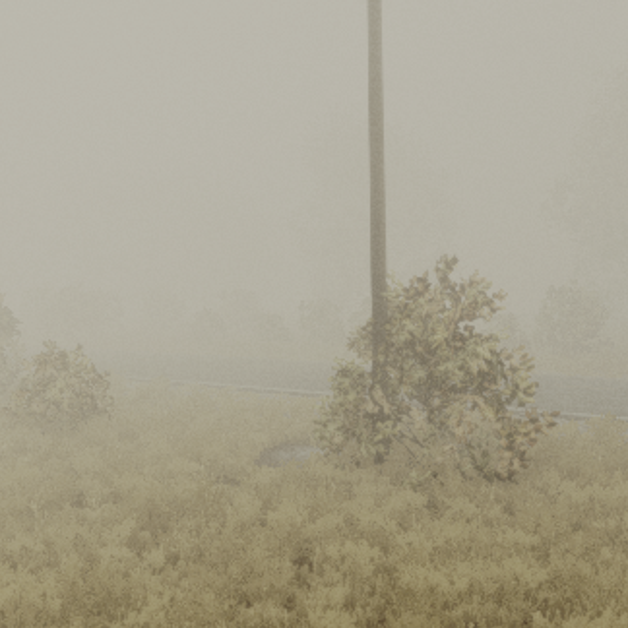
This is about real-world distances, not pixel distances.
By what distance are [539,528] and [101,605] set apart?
4.89 m

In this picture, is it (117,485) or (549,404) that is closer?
(117,485)

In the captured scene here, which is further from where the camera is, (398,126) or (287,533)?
(398,126)

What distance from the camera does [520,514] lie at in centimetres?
804

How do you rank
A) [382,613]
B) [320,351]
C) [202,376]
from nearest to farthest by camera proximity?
[382,613] < [202,376] < [320,351]

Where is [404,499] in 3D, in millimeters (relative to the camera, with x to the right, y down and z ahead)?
(1283, 2592, 8633)

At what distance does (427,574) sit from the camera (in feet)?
19.2

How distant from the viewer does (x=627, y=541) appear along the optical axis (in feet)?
25.7

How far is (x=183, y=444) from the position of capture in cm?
1222

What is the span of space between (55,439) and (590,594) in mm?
9964

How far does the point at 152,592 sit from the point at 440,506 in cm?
444

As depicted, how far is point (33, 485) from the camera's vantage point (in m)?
10.0

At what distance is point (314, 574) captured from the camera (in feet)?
22.2

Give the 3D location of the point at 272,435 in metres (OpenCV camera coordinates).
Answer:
(-0.87, 2.64, 13.63)

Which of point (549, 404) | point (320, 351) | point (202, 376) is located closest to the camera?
point (549, 404)

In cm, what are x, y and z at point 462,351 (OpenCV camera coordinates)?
(237, 60, 971)

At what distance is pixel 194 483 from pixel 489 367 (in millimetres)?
4947

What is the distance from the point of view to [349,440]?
1118cm

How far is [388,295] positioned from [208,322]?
2849 cm

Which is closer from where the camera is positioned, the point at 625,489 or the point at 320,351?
the point at 625,489
